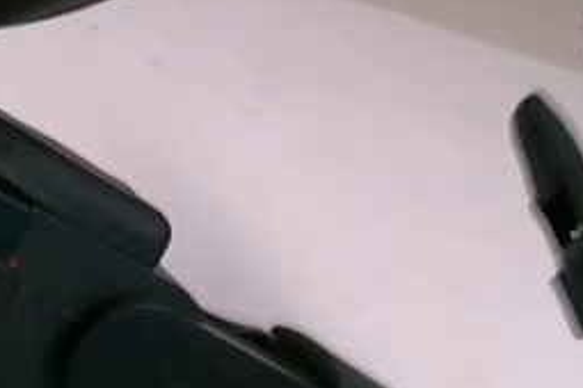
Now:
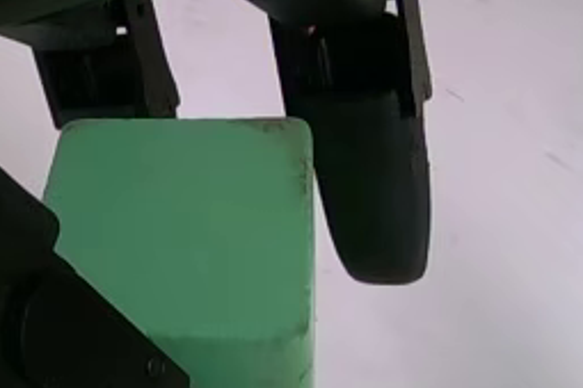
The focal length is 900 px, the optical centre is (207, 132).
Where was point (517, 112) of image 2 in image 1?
[251, 66]
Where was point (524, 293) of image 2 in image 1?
[257, 206]
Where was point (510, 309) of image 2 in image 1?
[245, 218]
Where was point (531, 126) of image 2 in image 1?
[262, 77]
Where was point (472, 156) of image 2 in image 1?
[212, 100]
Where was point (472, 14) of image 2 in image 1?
out of view
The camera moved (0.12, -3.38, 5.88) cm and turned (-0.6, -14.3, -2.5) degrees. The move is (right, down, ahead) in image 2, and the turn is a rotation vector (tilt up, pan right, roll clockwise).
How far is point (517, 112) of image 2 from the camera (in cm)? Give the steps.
Same point in image 1: (251, 66)
Lens distortion: small
Corrected for the turn = (251, 66) rotated by (0.6, 14.3, 2.5) degrees = (487, 60)
Disparity in y = 60 − 112 = -52 px
Pixels from centre = 60 − 132 = -72 px
Depth = (focal length × move down − pixels from centre × move ahead) / disparity = (900 × (-3.38) − (-72) × 5.88) / (-52) = (-3042 − (-423.36)) / (-52) = -2618.64 / (-52) = 50.4 cm
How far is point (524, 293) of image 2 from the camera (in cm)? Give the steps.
Same point in image 1: (257, 206)
Lens distortion: small
Corrected for the turn = (257, 206) rotated by (0.6, 14.3, 2.5) degrees = (487, 207)
Disparity in y = 207 − 293 = -86 px
Pixels from centre = 207 − 132 = 75 px
Depth = (focal length × move down − pixels from centre × move ahead) / disparity = (900 × (-3.38) − 75 × 5.88) / (-86) = (-3042 − 441) / (-86) = -3483 / (-86) = 40.5 cm
